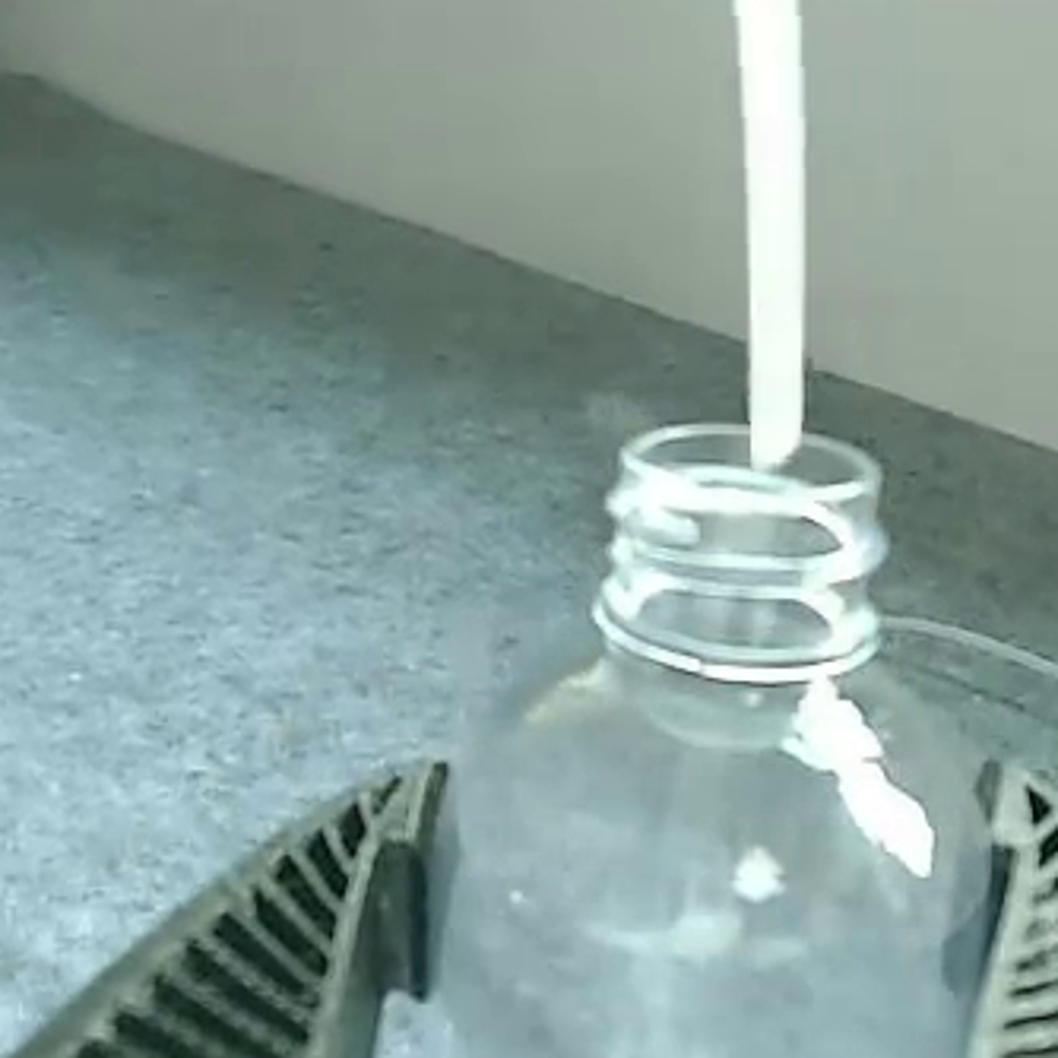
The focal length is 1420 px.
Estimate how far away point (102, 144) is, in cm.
65.0
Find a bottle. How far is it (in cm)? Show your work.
Pixel: (714, 847)
Edge pixels: (435, 851), (990, 858)
Apparent size = √((990 - 435)² + (858 - 851)²) = 555 px
Real size ≈ 4.4 cm
Depth = focal length × real size / apparent size = 1420 × 4.4 / 555 = 11.3 cm
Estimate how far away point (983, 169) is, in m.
0.46
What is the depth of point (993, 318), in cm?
47.1
